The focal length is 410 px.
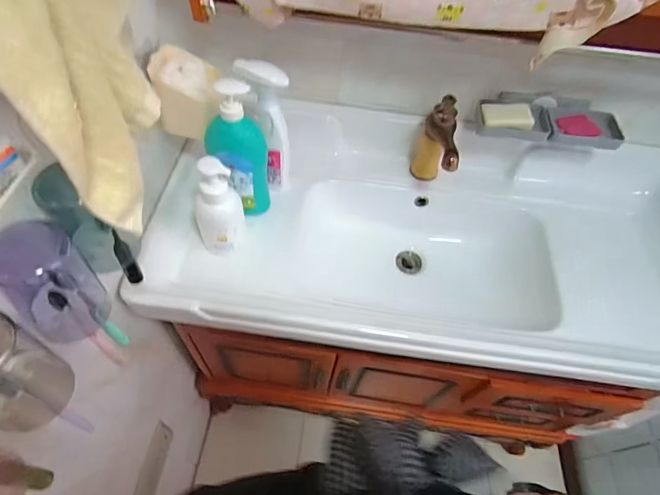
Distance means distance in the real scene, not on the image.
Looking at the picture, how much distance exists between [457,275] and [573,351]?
265 mm

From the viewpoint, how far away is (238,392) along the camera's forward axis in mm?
1178

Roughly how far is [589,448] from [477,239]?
84.2cm

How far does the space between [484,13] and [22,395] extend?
70.9 cm

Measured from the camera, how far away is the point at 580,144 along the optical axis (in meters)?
0.836

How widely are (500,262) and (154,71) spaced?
28.78 inches

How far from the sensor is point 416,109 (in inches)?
34.14

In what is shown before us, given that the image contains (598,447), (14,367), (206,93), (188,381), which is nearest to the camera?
(14,367)

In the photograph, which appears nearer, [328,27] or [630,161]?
[328,27]

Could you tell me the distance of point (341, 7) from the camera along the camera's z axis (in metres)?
0.585

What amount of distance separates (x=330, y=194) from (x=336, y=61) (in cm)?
28.5

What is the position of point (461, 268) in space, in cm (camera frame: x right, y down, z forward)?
(28.8, 4.6, 89.4)

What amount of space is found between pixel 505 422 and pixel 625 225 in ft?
1.780

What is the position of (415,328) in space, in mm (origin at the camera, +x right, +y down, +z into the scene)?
(193, 185, 924)

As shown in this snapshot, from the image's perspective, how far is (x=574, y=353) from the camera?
706mm

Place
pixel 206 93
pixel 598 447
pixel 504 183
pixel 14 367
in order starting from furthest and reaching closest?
pixel 598 447
pixel 504 183
pixel 206 93
pixel 14 367

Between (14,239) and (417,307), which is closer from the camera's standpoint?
(14,239)

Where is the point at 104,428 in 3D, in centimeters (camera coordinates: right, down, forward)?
(-38.2, 30.8, 68.1)

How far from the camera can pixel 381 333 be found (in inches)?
37.25

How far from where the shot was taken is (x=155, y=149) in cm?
70.8

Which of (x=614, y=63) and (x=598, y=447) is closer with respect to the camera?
(x=614, y=63)

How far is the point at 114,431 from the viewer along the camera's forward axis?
2.337 feet

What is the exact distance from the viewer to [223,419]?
1287 mm
